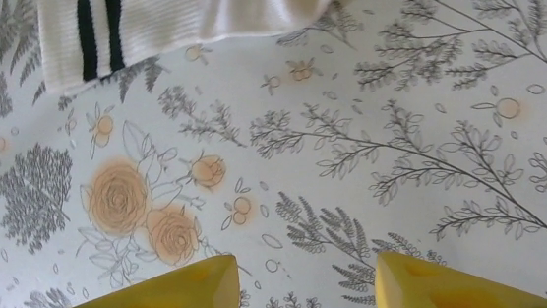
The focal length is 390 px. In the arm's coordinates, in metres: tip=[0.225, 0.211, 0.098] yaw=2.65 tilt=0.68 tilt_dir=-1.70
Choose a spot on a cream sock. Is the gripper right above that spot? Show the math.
Cream sock: pixel (151, 8)
Where the gripper would land: (356, 237)
Gap right in the image ~ -0.112 m
Gap up in the image ~ 0.127 m
Image right, in the arm's axes = (cos(yaw), sin(yaw)) = (cos(2.65), sin(2.65)) = (-0.882, 0.472)
Image up, in the arm's axes = (-sin(yaw), cos(yaw)) = (-0.472, -0.882)
Move = gap right * image right + gap up * image up = -0.112 * (-0.882, 0.472) + 0.127 * (-0.472, -0.882) = (0.039, -0.165) m
Target = tip + move = (0.225, 0.211) + (0.039, -0.165) = (0.264, 0.046) m
Distance to move = sqrt(0.039**2 + (-0.165)**2) = 0.170 m
Lined up (within 0.02 m)? 0.170 >= 0.02, so no
